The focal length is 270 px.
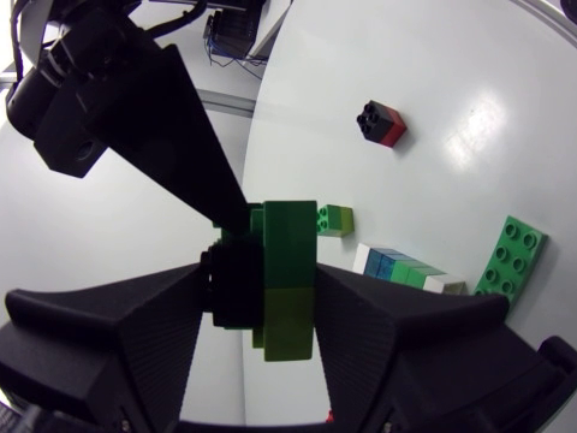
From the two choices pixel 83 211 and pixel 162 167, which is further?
pixel 83 211

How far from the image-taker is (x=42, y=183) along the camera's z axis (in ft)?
2.235

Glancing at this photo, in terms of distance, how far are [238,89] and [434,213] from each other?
1381 mm

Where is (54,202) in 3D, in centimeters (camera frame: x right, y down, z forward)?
(-79.1, -3.1, 68.0)

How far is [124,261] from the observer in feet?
2.361

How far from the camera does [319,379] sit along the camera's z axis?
1.126 feet

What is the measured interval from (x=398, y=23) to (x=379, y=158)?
0.178 meters

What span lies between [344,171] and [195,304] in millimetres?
319

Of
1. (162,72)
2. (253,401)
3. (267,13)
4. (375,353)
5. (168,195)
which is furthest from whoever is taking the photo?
(267,13)

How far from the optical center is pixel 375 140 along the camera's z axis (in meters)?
0.270

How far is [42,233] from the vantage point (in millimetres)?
615

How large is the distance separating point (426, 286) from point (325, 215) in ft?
0.552

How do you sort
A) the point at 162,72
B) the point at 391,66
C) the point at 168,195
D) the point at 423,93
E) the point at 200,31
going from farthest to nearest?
the point at 200,31 > the point at 168,195 > the point at 391,66 > the point at 423,93 > the point at 162,72

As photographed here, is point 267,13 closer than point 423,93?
No

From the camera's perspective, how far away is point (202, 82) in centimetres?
129.4

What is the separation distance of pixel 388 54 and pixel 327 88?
0.532ft

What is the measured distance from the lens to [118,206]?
79.4cm

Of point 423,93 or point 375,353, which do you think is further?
point 423,93

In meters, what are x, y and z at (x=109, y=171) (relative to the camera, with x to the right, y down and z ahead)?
(-0.650, -0.158, 0.837)

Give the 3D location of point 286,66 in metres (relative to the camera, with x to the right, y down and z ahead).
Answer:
(0.004, -0.392, 0.644)

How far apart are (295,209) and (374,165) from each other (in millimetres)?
240

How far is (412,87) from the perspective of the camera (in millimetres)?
248

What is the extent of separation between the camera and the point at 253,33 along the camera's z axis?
1107 mm
